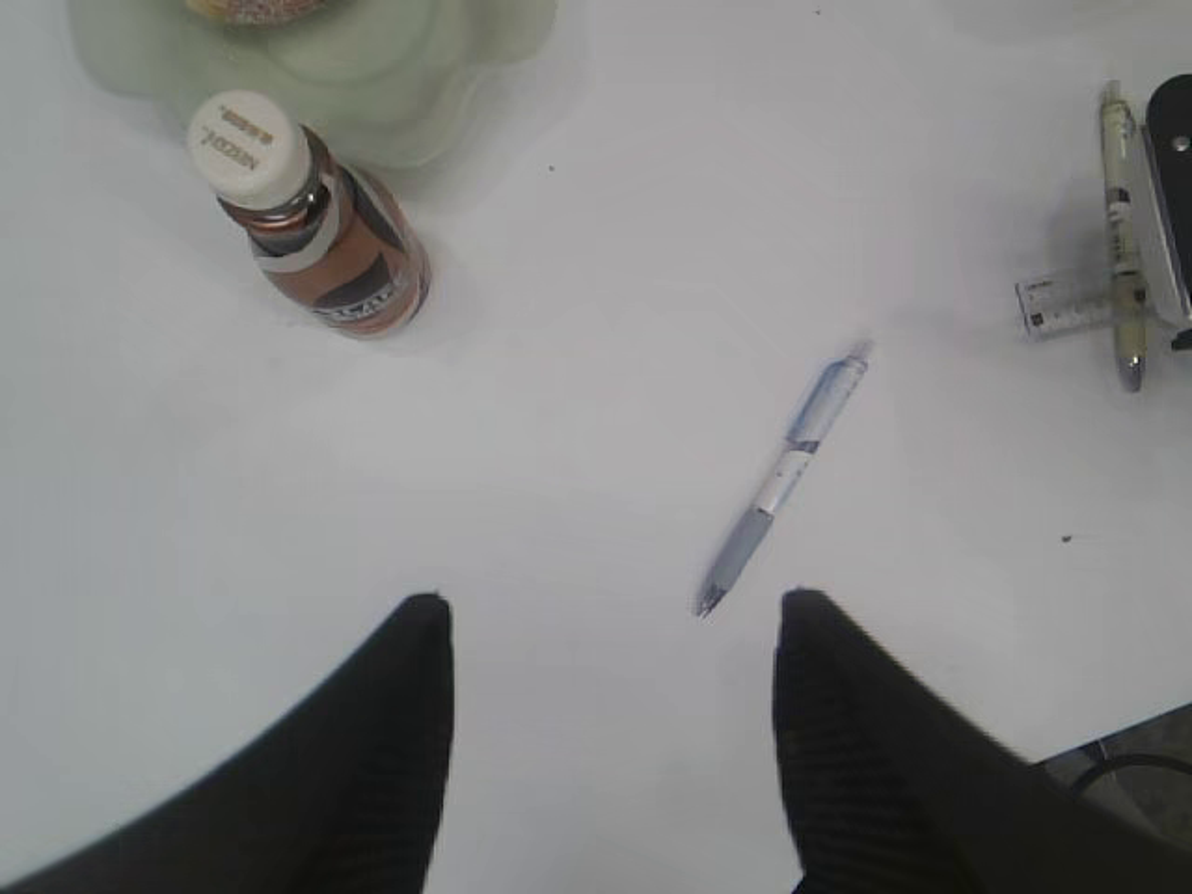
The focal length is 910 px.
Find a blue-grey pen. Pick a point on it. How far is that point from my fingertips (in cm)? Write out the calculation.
Where the fingertips would meet: pixel (615, 658), depth: about 12.0 cm
Blue-grey pen: pixel (842, 377), depth: about 42.1 cm
Ahead = object depth - fingertip depth = 42.1 - 12.0 = 30.1 cm
Right of the fingertips: about 11.0 cm
Down from the fingertips: about -5.0 cm
Total distance = sqrt(ahead^2 + right^2 + down^2) = sqrt(30.1^2 + 11.0^2 + (-5.0)^2) = 32.4 cm
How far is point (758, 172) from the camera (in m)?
0.438
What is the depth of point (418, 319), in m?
0.429
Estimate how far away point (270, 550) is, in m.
0.418
